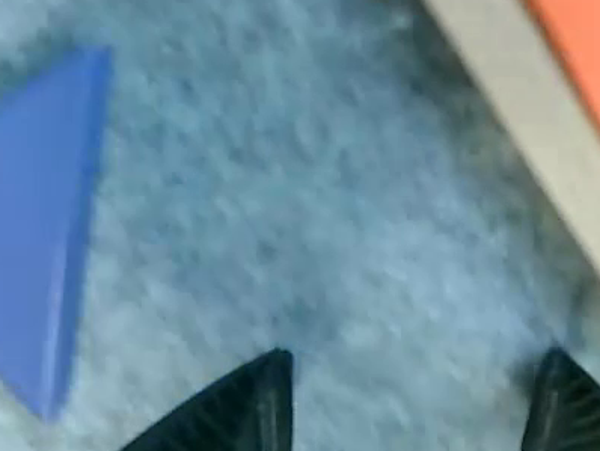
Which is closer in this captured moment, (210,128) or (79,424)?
(210,128)

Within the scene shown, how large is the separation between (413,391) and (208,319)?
0.116ft

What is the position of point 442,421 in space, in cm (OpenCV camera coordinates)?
(2.4, 3.3, 11.2)

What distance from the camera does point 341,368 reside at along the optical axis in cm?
10.9

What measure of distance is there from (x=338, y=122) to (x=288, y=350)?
0.038 m

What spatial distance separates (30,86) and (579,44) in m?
0.068

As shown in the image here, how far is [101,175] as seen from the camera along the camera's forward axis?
9.7cm

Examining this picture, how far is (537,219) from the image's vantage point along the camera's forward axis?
0.096m

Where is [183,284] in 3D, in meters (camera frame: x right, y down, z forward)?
(-0.018, 0.009, 0.104)

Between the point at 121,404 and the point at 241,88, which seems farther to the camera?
the point at 121,404

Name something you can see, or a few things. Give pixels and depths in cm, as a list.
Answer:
- square wooden tray (543, 109): 8.1 cm

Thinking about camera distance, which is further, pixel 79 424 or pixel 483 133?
pixel 79 424

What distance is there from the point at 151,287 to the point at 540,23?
6.5 centimetres

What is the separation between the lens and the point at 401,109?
0.091 m

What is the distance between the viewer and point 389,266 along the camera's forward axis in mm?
100

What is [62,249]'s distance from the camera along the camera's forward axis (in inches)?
3.98

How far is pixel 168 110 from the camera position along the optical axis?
0.093 meters

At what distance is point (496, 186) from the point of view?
9.4 cm
